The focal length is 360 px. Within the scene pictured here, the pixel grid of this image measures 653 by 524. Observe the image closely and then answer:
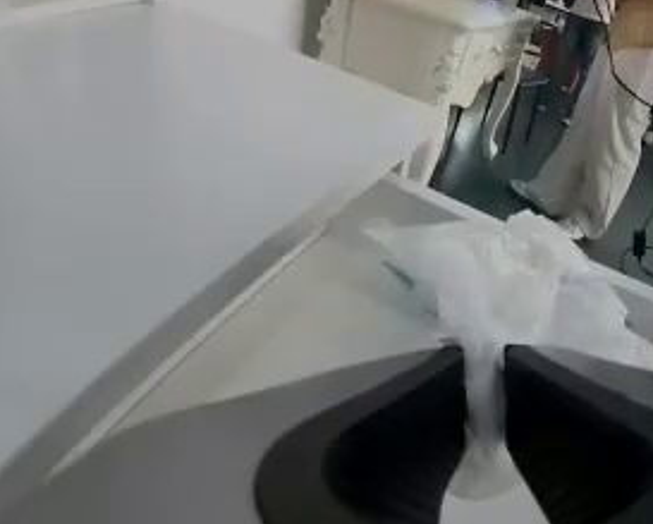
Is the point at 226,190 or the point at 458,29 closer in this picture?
the point at 226,190

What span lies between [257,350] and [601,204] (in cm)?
142.2

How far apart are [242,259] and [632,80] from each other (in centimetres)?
126.5

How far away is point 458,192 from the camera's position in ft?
5.036

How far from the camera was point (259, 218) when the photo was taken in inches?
6.08

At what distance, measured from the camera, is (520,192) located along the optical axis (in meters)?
1.465

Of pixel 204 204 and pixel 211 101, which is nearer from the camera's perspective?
pixel 204 204

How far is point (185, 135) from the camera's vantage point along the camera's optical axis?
0.640 ft

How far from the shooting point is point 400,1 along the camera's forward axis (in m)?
0.667

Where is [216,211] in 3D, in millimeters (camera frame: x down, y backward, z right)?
(-19, -157, -45)

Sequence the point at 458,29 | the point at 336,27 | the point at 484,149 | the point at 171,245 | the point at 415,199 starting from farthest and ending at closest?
the point at 484,149, the point at 336,27, the point at 458,29, the point at 415,199, the point at 171,245

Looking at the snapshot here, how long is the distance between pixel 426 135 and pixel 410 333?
14.1cm

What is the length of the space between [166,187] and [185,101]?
0.279 ft

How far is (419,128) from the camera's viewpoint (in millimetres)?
216

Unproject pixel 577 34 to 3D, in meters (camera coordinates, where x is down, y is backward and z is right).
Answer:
(-1.595, -1.757, 1.669)

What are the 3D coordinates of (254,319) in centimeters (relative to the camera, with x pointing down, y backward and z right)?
(3.9, -26.5, -4.9)

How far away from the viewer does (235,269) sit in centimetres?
14.0

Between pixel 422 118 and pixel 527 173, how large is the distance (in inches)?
70.73

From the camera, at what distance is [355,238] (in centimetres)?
30.6

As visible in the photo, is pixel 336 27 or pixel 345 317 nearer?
pixel 345 317

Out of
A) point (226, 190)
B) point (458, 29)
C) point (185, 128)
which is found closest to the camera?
point (226, 190)

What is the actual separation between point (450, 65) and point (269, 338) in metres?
0.693

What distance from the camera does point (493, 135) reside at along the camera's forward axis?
1587 mm
